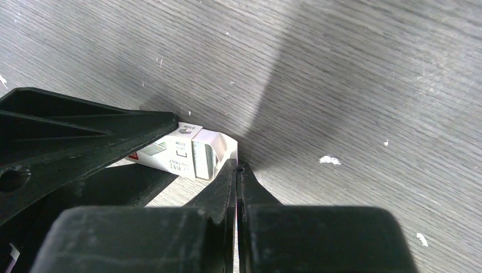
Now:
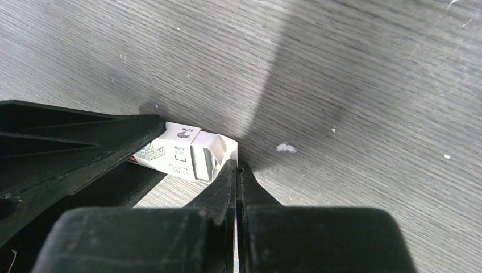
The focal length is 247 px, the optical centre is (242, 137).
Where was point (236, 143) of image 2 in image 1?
moved
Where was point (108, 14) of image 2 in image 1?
[150, 16]
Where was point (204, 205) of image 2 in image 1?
on the gripper
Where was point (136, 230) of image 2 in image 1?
on the gripper
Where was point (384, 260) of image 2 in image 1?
on the gripper
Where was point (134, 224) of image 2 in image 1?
on the gripper
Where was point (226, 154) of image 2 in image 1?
moved
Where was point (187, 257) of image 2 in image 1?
on the gripper
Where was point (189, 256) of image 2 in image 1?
on the gripper
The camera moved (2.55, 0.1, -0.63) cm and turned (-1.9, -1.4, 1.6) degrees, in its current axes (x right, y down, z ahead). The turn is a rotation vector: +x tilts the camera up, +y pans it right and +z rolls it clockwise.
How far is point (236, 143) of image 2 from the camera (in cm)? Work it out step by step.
In image 1: it moved, so can't triangulate
Estimated depth: about 14.1 cm
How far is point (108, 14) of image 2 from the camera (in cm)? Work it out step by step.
In image 1: (150, 16)
Lens distortion: small
Corrected for the turn = (150, 16) rotated by (1.9, 1.4, -1.6) degrees = (152, 9)
Shift in x = 152 - 108 = 44 px
Pixels from centre = 152 - 242 = -90 px
Depth = (focal length * move right - pixels from centre * move ahead) / shift = (247 * 2.55 - (-90) * (-0.63)) / 44 = (629.85 - 56.7) / 44 = 573.15 / 44 = 13.0 cm
